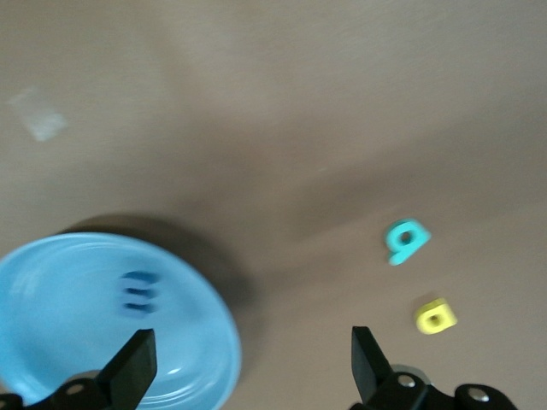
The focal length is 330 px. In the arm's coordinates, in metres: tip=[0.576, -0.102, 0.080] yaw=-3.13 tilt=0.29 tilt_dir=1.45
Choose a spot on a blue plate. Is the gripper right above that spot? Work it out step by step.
Blue plate: pixel (60, 342)
Where the gripper would land: (266, 249)
Error right in the image ≈ -0.177 m
Error up in the image ≈ -0.085 m
Image right, in the arm's axes = (cos(yaw), sin(yaw)) = (cos(-3.13), sin(-3.13)) = (-1.000, -0.012)
Image up, in the arm's axes = (-sin(yaw), cos(yaw)) = (0.012, -1.000)
Move = error right × image right + error up × image up = -0.177 × (-1.000, -0.012) + (-0.085) × (0.012, -1.000) = (0.176, 0.087) m
Goal = tip + move = (0.576, -0.102) + (0.176, 0.087) = (0.752, -0.015) m
Length of the move = √(0.176² + 0.087²) = 0.196 m
Lined up (within 0.02 m)? 0.196 ≥ 0.02, so no
